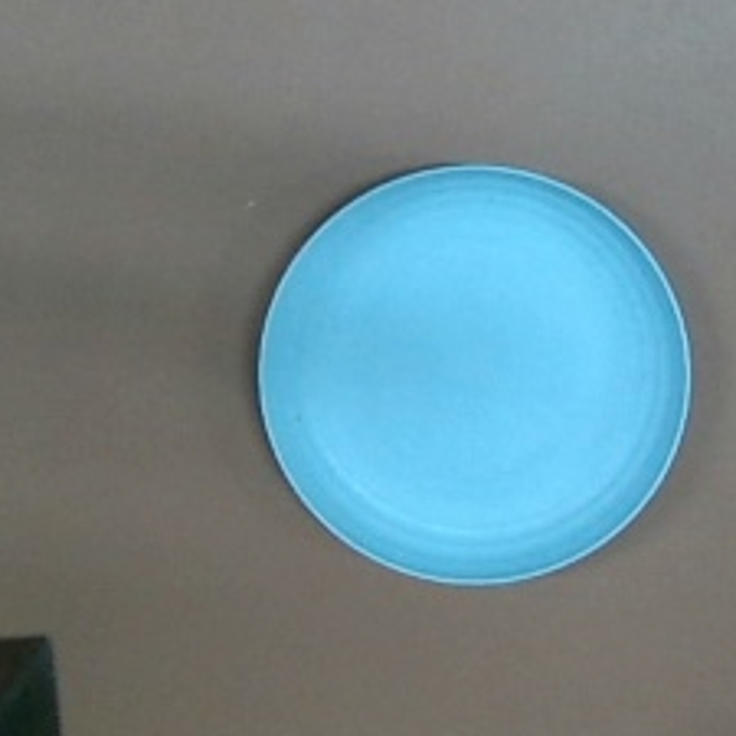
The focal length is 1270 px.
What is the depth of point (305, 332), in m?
0.60
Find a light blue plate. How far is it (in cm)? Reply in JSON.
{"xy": [475, 371], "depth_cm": 60.7}
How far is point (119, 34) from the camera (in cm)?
59.1
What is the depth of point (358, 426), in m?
0.61
